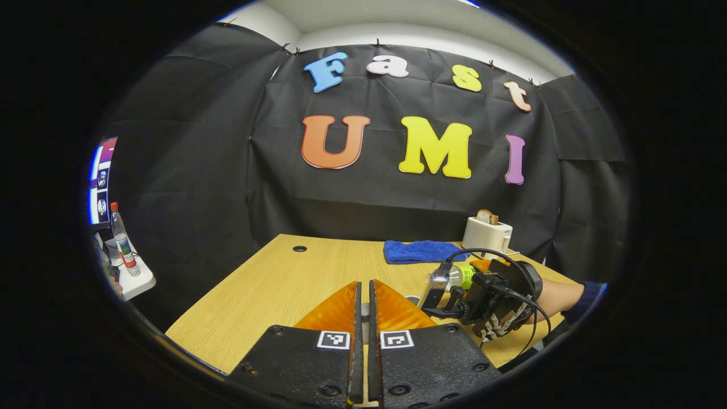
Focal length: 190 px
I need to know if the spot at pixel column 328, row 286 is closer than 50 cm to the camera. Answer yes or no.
Yes
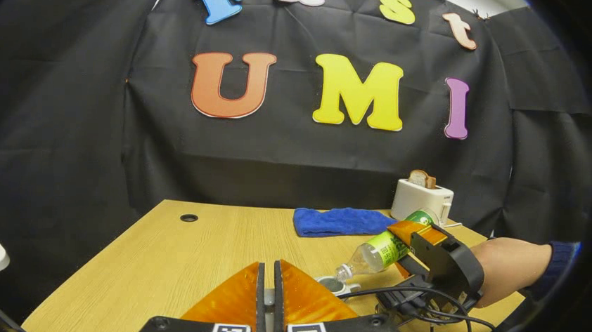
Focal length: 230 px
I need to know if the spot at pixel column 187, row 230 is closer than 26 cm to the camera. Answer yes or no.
No
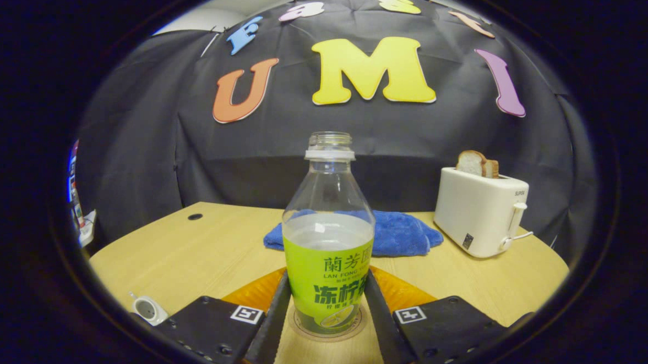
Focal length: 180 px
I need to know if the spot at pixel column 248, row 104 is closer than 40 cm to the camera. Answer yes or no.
No
